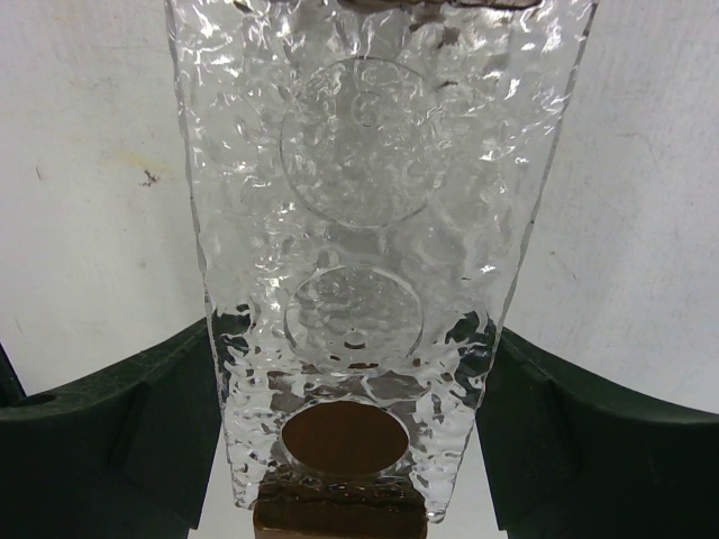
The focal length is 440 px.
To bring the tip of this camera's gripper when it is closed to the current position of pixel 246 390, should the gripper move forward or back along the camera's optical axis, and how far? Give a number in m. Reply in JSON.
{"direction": "back", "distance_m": 0.027}

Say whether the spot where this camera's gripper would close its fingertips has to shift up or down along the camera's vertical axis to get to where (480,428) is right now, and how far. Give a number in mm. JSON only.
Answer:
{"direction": "down", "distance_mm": 28}

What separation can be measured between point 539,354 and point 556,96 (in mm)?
57

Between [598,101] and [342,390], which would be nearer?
[342,390]

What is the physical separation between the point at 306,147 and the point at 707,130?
175 mm

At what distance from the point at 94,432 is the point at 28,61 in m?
0.173

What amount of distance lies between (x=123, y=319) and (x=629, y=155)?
0.836 feet

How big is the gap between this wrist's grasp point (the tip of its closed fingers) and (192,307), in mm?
115

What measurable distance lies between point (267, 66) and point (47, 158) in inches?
6.41

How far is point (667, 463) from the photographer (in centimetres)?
5.2

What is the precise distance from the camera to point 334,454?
137mm

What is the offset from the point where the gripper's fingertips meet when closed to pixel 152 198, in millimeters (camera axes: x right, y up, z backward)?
(-90, 50, -49)

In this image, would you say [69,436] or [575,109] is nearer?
[69,436]

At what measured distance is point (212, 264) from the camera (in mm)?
102

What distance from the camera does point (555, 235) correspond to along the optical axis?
200 millimetres

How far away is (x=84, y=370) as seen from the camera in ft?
0.842

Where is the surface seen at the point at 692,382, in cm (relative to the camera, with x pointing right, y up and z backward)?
(18.5, -6.3, -24.1)

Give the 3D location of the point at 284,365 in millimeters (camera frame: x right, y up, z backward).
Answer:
(-19, -26, -117)

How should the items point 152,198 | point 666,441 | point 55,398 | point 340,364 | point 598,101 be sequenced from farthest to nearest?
point 152,198, point 598,101, point 340,364, point 55,398, point 666,441

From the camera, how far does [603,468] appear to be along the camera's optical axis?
2.53 inches

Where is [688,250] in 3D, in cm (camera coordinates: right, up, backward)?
(15.2, 0.8, -20.1)

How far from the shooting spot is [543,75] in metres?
0.081

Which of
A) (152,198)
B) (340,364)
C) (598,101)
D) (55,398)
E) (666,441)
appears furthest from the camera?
(152,198)

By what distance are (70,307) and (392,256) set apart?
0.688ft

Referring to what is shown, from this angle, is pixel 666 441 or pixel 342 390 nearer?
pixel 666 441

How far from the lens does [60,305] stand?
0.765ft

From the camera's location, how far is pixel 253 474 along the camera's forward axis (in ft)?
0.471
